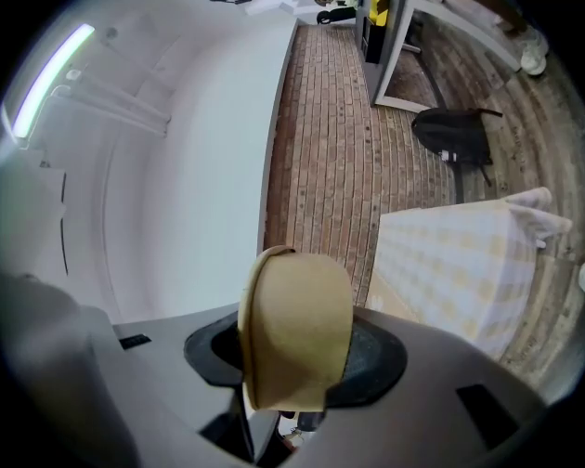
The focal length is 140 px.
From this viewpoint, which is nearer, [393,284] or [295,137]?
[393,284]

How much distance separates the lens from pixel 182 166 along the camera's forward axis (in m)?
1.003

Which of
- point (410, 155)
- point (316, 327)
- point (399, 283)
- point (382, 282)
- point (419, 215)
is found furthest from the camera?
point (410, 155)

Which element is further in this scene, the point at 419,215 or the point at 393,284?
the point at 393,284

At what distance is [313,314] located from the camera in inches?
2.73

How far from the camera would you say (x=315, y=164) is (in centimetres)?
88.0

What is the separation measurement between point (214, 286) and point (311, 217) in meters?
0.899

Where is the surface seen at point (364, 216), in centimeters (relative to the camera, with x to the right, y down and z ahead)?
(45.5, -10.9, 82.7)

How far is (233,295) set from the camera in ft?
3.069

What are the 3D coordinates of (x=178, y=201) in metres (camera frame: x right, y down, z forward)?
(-0.999, -0.279, 1.024)

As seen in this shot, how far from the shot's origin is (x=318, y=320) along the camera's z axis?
68mm

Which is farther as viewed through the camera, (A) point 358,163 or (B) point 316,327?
(A) point 358,163

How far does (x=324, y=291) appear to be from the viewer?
76mm

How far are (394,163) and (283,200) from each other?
2.608 ft

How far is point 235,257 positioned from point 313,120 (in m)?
1.133

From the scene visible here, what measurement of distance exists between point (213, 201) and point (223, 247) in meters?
0.345

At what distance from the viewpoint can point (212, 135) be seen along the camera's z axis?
35.87 inches

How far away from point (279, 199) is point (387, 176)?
740mm

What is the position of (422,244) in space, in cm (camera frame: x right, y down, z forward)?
(37.5, 3.2, 32.0)

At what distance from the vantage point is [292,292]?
0.075m

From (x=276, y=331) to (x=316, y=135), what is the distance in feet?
3.637

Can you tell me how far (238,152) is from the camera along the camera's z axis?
33.86 inches

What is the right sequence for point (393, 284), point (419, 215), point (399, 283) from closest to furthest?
point (419, 215)
point (399, 283)
point (393, 284)
